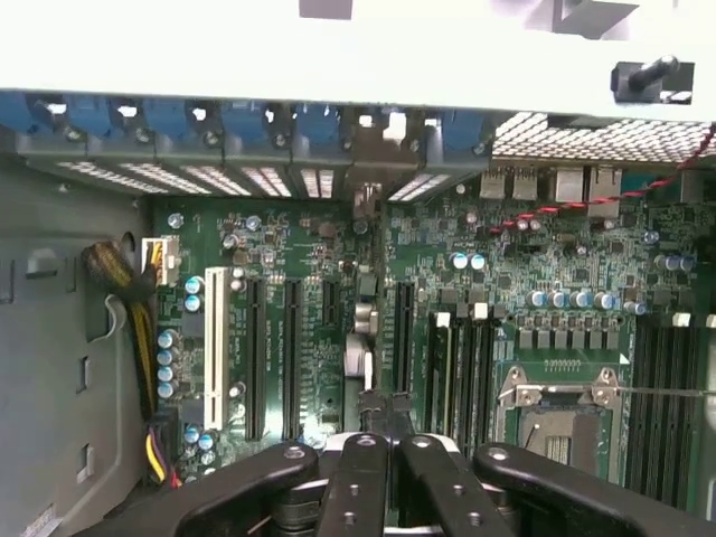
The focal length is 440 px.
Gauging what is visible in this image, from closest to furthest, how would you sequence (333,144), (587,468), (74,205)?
(333,144)
(74,205)
(587,468)

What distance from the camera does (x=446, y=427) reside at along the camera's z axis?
249 millimetres

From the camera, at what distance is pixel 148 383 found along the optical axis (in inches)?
9.21

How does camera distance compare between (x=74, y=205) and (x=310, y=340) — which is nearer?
(x=74, y=205)

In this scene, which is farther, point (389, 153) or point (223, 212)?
point (223, 212)

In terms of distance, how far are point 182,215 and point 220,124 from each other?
121 millimetres

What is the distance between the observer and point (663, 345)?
0.256 meters

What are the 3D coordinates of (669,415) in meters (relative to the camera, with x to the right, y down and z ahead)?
(0.187, 0.085, 0.260)

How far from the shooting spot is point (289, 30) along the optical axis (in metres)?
0.090

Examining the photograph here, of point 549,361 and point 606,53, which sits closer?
point 606,53

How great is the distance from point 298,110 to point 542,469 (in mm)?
105

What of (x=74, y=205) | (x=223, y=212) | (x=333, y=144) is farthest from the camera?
(x=223, y=212)

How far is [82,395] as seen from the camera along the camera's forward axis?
18.3 cm

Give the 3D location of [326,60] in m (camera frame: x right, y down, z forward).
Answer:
(-0.006, -0.045, 0.092)

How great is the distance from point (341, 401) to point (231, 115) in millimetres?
175

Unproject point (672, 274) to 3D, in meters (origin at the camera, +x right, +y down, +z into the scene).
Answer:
(0.186, 0.000, 0.257)

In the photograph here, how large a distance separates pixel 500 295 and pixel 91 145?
8.16 inches

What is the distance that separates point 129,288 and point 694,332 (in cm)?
30.3

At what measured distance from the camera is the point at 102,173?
16.0cm

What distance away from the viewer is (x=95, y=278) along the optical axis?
17.1cm

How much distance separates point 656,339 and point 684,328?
1.7 centimetres

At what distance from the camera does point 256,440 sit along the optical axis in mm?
243

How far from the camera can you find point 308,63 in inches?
3.60
